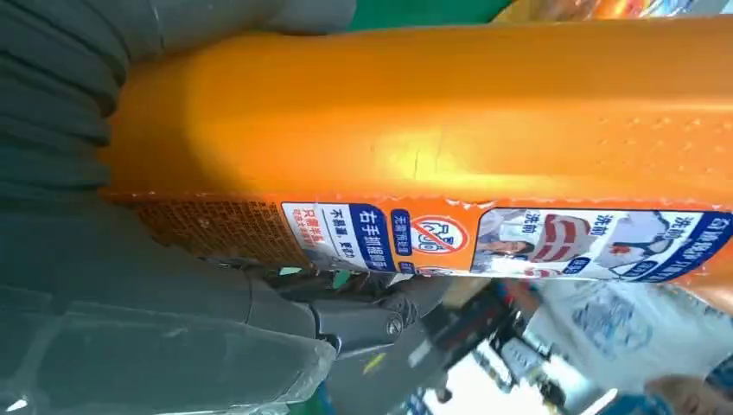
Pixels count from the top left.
Input: Looking at this photo, what's the depth of the spot at (x=399, y=358) in cm? Round it. Leave out the unit.
Output: 98
